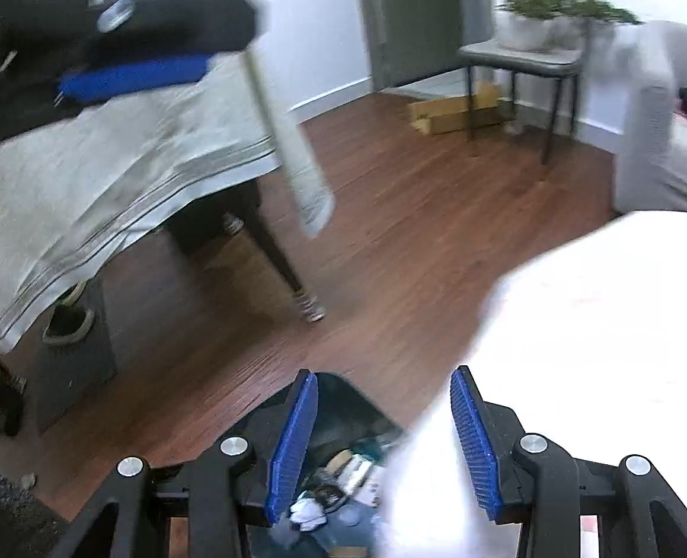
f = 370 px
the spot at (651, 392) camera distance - 0.12 m
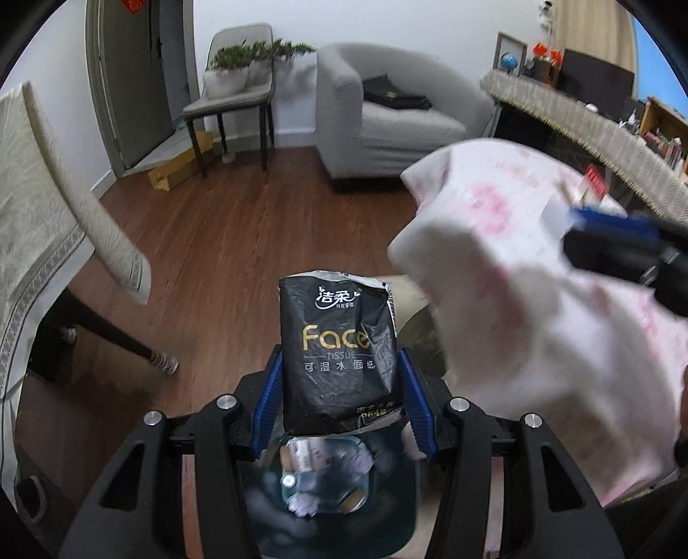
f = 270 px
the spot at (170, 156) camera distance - 1.48 m
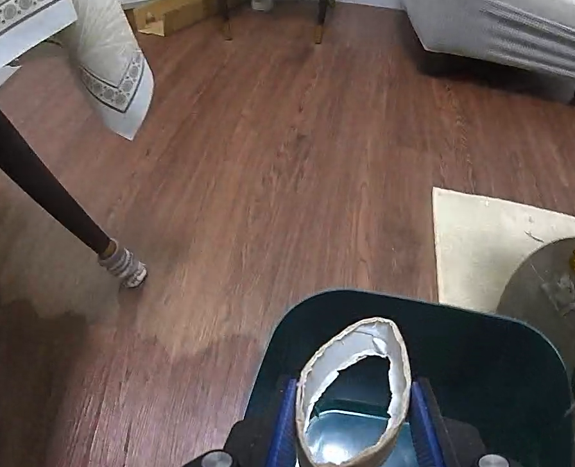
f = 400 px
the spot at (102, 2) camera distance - 0.29 m
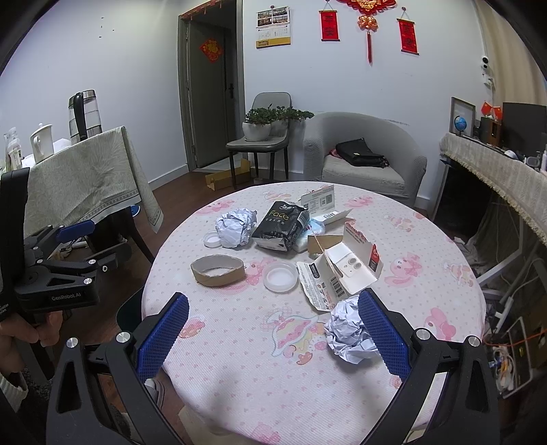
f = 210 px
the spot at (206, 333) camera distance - 0.18 m
